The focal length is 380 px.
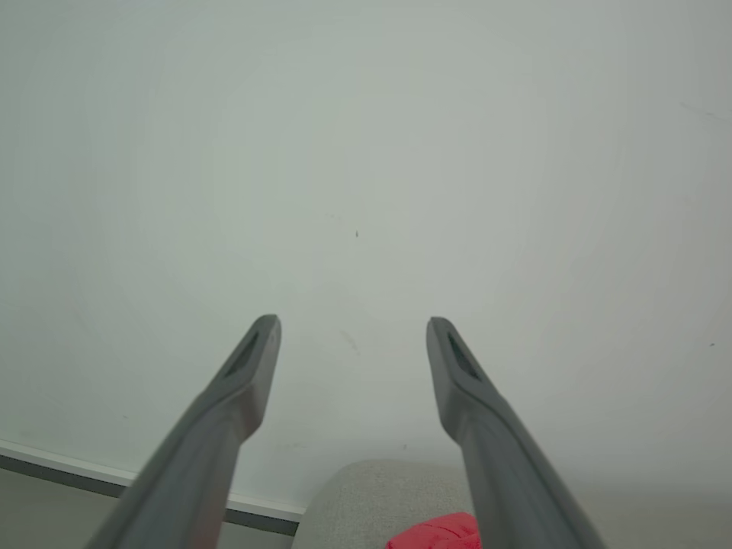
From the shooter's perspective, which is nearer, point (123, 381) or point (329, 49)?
point (329, 49)

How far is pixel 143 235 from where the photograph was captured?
0.545 meters

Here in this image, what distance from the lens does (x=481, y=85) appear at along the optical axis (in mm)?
457

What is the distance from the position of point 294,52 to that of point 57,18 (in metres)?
0.327

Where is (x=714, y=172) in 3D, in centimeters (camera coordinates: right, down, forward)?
(42.1, -12.4, 44.9)

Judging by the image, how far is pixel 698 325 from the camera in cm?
49.6

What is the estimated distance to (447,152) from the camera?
479 mm

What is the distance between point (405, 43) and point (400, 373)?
0.431 meters

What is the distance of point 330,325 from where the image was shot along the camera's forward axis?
1.800ft

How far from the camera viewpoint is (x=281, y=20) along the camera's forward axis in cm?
46.2

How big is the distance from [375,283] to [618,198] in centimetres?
32.5

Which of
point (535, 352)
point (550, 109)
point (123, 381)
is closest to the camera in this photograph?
point (550, 109)

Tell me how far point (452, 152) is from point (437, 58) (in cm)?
10.7

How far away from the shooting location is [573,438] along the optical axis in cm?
54.8

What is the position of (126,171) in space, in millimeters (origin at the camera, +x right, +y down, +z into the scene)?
(-338, -146, 526)

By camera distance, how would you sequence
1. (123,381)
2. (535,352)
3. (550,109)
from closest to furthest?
(550,109), (535,352), (123,381)

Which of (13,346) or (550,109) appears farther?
(13,346)

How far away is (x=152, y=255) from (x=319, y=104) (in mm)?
326

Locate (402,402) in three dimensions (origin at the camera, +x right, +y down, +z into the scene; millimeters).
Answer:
(55, 198, 565)

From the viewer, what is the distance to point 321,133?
49.0 centimetres

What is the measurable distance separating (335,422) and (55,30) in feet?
2.223

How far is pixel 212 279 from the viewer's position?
21.67 inches

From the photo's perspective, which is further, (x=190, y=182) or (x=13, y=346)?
(x=13, y=346)
